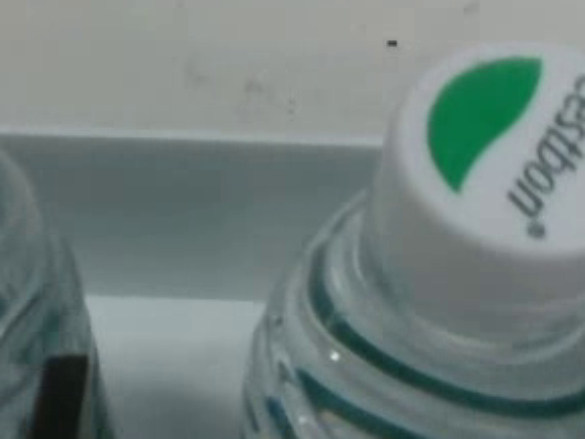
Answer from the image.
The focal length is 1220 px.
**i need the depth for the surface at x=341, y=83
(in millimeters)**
368 millimeters.

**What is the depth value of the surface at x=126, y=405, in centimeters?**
29.4 centimeters.

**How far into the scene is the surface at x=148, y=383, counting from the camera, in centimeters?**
29.7 centimeters.

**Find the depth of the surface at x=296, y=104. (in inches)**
14.3 inches.

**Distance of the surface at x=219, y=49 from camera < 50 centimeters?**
Yes.

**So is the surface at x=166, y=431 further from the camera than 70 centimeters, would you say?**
No.

